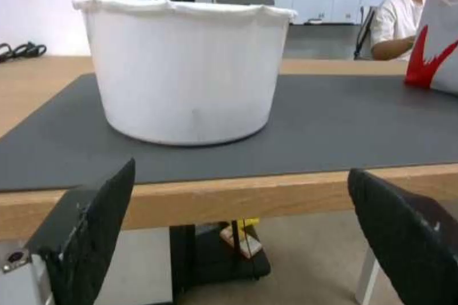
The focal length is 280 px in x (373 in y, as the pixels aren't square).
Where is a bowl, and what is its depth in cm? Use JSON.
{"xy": [184, 74], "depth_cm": 24.2}
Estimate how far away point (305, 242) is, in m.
1.49
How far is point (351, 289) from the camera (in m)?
1.26
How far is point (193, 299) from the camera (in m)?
1.19
